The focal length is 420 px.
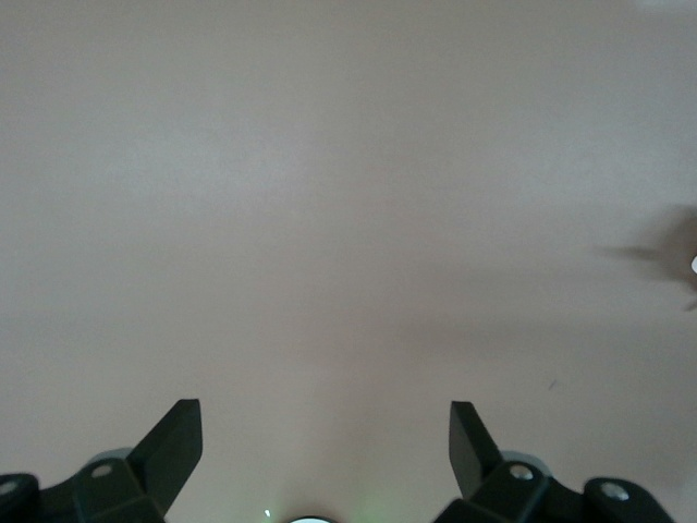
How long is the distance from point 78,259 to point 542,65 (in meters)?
0.759

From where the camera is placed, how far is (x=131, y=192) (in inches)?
25.12

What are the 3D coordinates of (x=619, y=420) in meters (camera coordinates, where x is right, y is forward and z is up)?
(0.439, 0.687, -0.252)

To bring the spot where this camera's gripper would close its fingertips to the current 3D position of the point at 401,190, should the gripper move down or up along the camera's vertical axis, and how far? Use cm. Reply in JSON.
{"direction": "up", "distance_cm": 17.7}

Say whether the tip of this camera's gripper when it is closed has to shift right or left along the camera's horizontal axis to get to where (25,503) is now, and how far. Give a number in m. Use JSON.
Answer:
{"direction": "left", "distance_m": 0.064}

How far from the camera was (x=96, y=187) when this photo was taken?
0.637m

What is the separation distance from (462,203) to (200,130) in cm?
40.6

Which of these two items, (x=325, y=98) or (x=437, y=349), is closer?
(x=325, y=98)

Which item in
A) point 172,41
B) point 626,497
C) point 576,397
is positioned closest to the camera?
point 626,497

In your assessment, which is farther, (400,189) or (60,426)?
(60,426)

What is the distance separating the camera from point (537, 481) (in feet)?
0.330

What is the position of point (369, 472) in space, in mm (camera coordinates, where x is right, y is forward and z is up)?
(30, 702, -344)

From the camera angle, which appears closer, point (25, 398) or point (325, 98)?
point (325, 98)

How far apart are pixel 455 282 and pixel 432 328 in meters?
0.081

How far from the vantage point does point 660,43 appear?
23.85 inches

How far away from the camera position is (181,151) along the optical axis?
0.629 m

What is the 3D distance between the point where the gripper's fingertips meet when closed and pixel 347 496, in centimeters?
63.4

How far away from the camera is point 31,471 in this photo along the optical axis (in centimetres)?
70.4

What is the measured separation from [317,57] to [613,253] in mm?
537

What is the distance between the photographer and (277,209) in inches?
25.23

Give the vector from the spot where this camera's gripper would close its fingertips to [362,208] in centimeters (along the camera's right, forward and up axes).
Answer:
(2.6, 47.6, 14.9)

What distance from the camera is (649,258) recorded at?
649mm

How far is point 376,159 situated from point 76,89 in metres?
0.454

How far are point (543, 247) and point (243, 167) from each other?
47.4 centimetres

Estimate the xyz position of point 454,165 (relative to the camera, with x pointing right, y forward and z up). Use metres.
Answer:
(0.154, 0.631, 0.151)

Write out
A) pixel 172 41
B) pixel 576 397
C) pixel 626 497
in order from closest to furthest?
pixel 626 497
pixel 172 41
pixel 576 397

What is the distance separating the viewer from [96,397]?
68.5 centimetres
